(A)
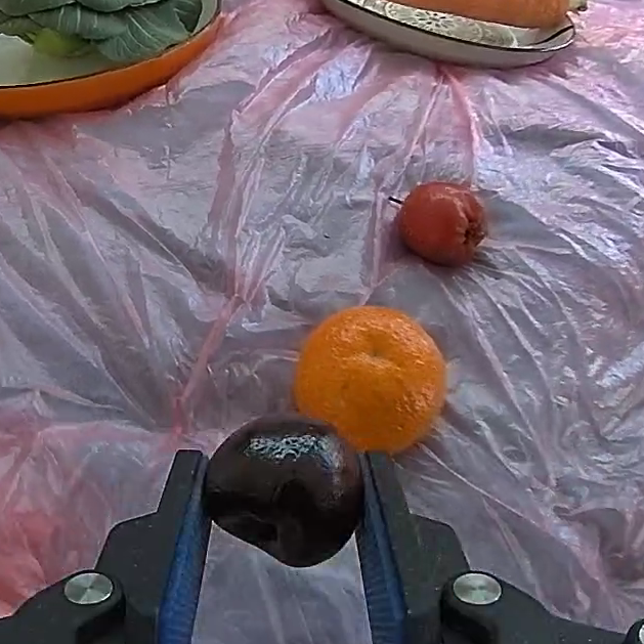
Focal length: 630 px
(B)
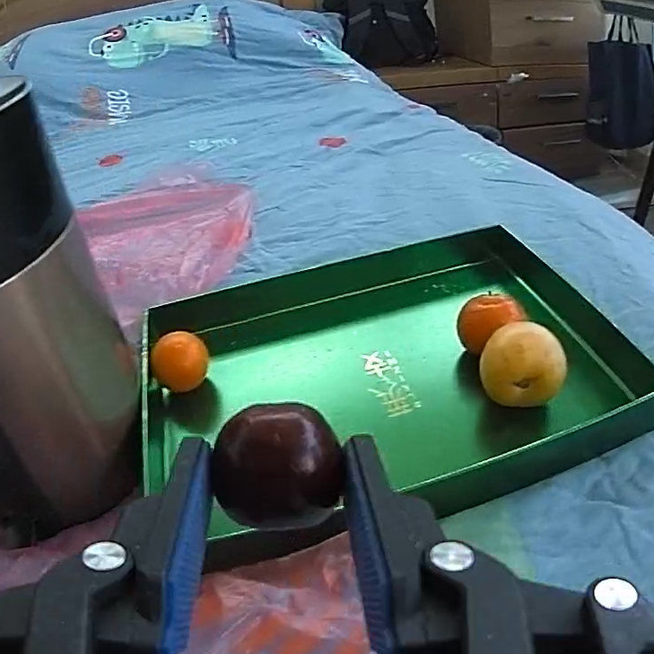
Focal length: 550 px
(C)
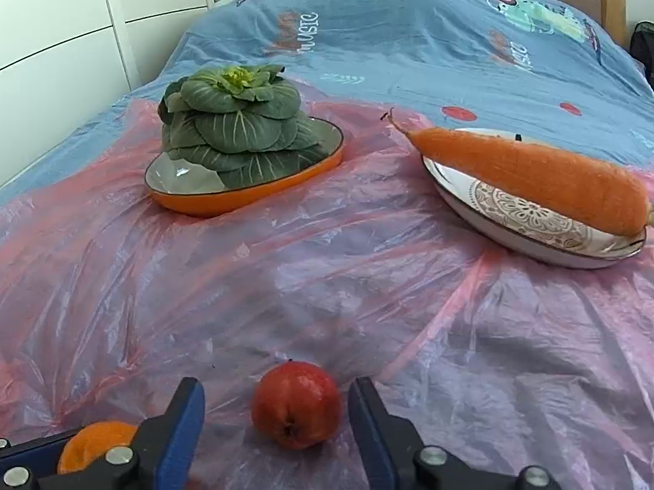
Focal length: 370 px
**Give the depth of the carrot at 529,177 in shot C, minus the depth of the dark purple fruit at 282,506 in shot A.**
8.3 centimeters

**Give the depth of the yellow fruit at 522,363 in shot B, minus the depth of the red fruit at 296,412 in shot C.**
16.9 centimeters

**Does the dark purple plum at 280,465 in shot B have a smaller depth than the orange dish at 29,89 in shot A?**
yes

